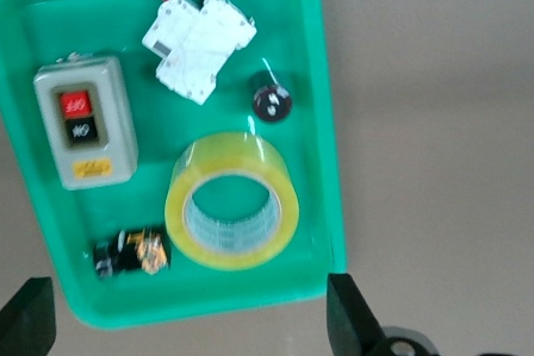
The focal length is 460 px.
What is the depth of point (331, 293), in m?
0.140
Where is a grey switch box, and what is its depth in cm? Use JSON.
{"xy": [84, 120], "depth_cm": 34.7}
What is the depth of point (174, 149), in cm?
41.5
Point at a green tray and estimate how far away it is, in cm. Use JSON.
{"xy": [10, 129], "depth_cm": 37.0}
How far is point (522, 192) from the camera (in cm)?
43.6
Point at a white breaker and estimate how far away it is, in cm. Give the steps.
Position in the image: (197, 44)
Edge pixels: (157, 13), (224, 64)
Size in pixels = √((224 − 157)² + (64 − 13)²) = 84 px
True size ≈ 6.2 cm
Distance = focal length × true size / size in pixels = 460 × 6.2 / 84 = 34.0 cm
